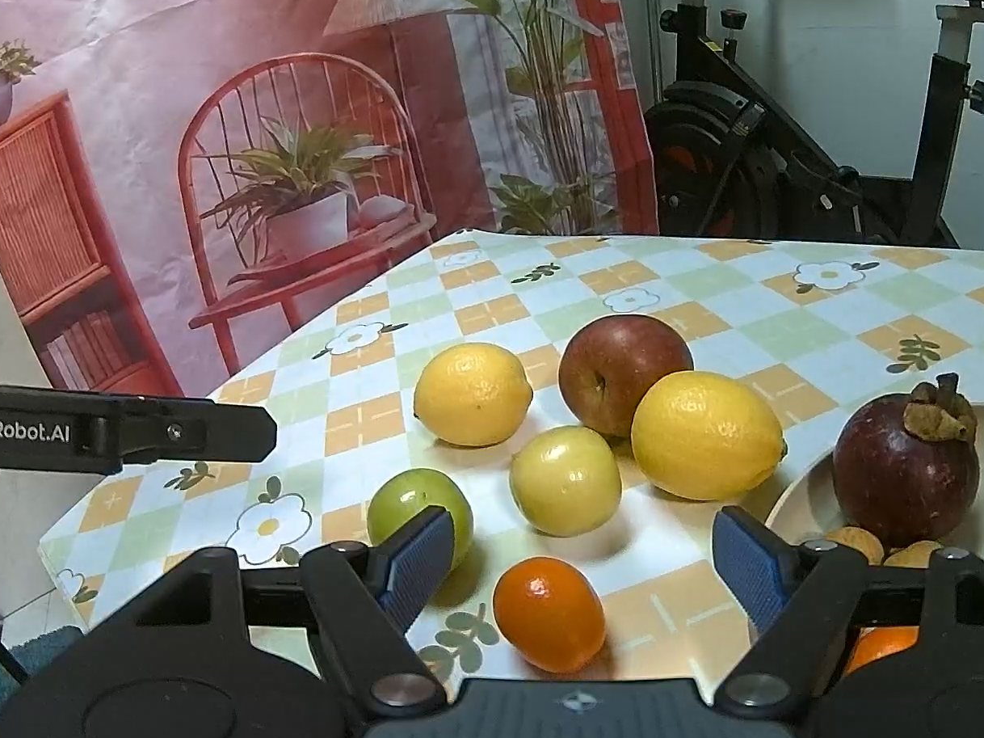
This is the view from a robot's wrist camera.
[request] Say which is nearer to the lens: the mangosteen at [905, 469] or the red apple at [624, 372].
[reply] The mangosteen is closer to the camera.
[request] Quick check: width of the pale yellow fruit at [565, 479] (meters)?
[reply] 0.045 meters
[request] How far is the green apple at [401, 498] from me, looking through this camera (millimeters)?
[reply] Somewhere near 234 millimeters.
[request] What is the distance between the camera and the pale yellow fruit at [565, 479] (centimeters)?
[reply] About 23.9 centimeters from the camera.
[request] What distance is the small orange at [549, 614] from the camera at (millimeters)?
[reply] About 189 millimeters from the camera.
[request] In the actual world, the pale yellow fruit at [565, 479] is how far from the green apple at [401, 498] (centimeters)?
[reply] Just about 6.7 centimeters.
